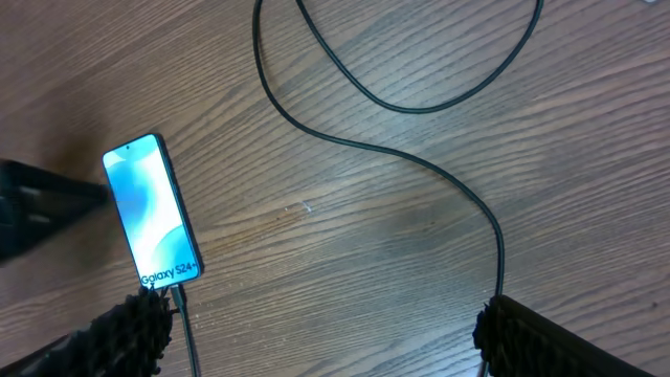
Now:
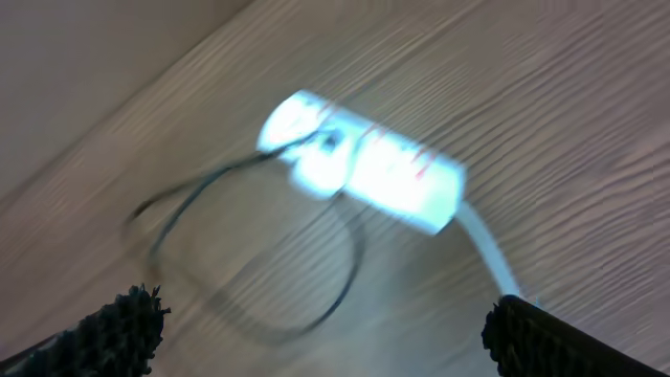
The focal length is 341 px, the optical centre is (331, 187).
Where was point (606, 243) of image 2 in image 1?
out of view
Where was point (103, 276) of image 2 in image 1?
[194, 13]
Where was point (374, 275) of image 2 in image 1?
[546, 51]
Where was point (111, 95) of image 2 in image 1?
out of view
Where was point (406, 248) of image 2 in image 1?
[601, 22]
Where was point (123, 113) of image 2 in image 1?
out of view
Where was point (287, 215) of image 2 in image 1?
out of view
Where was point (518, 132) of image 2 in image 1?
out of view
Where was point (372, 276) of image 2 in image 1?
[543, 52]
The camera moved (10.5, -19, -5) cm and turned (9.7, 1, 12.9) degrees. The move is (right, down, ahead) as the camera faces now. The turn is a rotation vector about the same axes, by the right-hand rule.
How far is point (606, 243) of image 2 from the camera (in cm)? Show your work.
Same point in image 1: out of view, so can't triangulate
Depth by eye ≈ 30.9 cm
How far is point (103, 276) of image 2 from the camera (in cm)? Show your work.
Same point in image 1: (194, 13)
Lens distortion: small
With the camera's turn undone = (194, 13) rotated by (-9.7, -1, -12.9) degrees = (168, 112)
Parallax in y = 112 - 276 = -164 px
Pixels from centre = 112 - 187 = -75 px
Depth = (focal length · move down - pixels from centre · move ahead) / parallax = (341 · (-19) - (-75) · (-5)) / (-164) = (-6479 - 375) / (-164) = -6854 / (-164) = 41.8 cm
